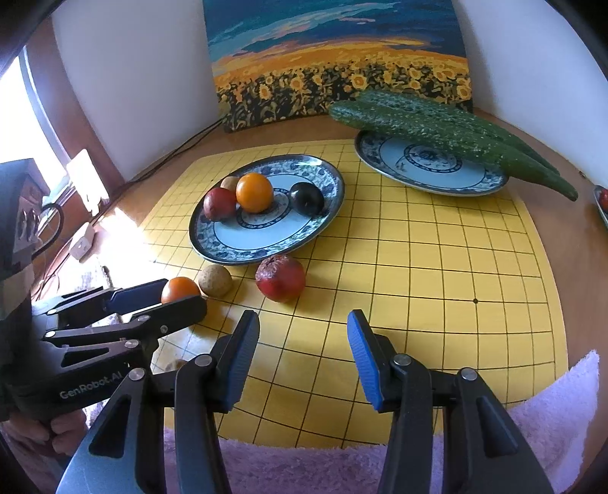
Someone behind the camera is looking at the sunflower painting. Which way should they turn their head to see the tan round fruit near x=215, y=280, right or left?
left
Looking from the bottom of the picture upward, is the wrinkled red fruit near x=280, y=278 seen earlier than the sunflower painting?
yes
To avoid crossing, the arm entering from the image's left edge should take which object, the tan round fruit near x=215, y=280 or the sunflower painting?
the tan round fruit
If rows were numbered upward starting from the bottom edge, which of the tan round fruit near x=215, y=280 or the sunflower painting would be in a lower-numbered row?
the tan round fruit
